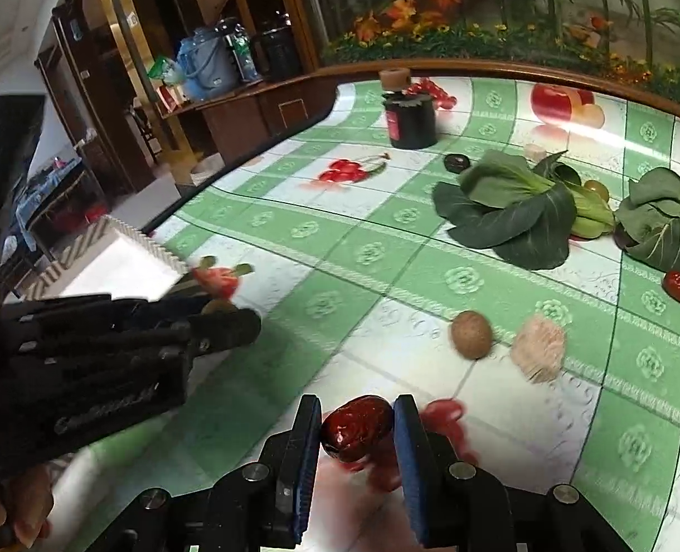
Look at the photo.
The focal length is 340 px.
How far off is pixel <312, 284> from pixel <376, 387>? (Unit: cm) 9.2
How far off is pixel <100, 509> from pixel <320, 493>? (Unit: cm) 14.3
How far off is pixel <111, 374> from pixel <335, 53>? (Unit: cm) 142.3
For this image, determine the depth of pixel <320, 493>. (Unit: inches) 5.1
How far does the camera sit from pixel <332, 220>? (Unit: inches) 11.2
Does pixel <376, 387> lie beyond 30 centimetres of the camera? No.
